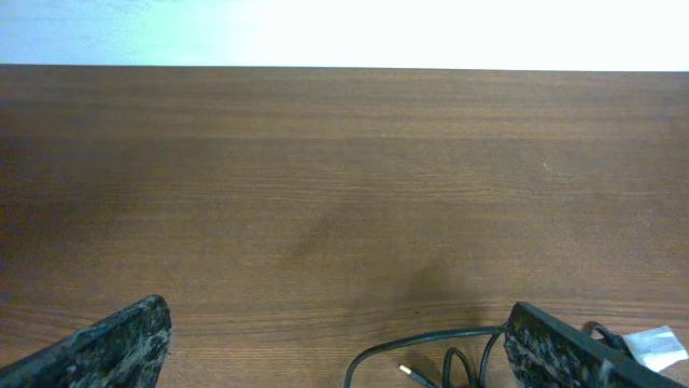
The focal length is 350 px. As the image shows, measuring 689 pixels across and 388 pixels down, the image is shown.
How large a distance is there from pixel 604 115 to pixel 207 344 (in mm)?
654

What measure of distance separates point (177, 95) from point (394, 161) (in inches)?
13.87

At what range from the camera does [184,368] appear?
1.184 ft

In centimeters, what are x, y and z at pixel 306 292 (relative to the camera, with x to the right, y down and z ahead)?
(-4.5, 11.3, 40.3)

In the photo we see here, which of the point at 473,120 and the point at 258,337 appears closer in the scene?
the point at 258,337

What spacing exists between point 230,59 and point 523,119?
0.48 metres

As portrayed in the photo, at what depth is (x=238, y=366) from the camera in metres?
0.36

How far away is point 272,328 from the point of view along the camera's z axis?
383 mm

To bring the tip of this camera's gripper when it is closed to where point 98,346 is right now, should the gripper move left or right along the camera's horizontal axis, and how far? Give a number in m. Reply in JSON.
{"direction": "left", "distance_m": 0.047}

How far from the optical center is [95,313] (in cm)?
38.4

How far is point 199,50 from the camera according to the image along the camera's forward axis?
0.55m

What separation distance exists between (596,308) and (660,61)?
467 mm

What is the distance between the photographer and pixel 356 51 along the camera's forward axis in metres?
0.56

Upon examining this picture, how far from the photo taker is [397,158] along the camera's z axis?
49.8 cm

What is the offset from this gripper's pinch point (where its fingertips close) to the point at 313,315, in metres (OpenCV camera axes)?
(-0.034, 0.101, 0.296)

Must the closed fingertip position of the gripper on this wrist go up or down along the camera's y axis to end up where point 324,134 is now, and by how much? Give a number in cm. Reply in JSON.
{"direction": "up", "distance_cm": 12.3}

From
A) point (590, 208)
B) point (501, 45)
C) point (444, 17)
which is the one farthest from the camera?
point (501, 45)

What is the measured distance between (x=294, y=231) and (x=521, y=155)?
1.129 feet

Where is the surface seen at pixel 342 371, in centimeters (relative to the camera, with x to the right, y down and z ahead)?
(-0.2, 18.5, 36.5)

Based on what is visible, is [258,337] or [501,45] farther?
[501,45]

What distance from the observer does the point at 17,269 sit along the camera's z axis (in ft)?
1.33

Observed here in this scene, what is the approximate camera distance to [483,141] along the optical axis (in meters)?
0.52

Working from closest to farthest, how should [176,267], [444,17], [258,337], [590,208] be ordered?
1. [258,337]
2. [176,267]
3. [590,208]
4. [444,17]

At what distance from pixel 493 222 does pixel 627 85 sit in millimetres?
383

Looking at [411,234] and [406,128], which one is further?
[406,128]

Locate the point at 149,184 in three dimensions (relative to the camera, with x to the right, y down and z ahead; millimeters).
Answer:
(-262, -13, 464)

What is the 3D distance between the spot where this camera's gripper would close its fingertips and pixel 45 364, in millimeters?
62
